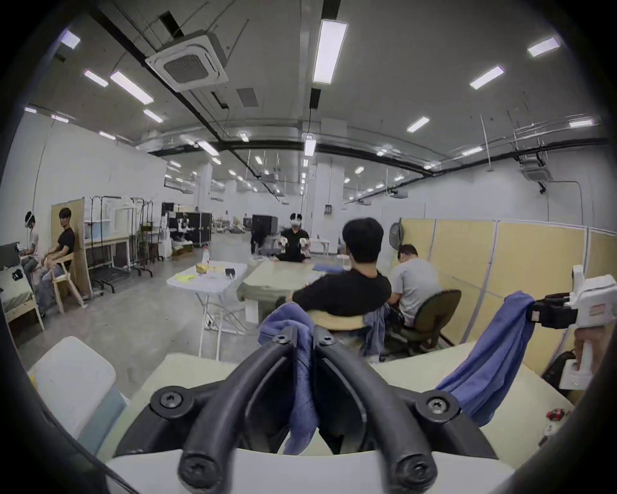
Which is at a greater distance from the camera, the surface at (463,221) or the surface at (418,133)?
1. the surface at (418,133) 2. the surface at (463,221)
1.
Estimate how far from the lens the surface at (352,91) is.
1. 397 cm 2. 210 cm 3. 111 cm
1.
quick q: the surface at (403,126) under 1000 cm from the cam?
1. Yes 2. No
1.
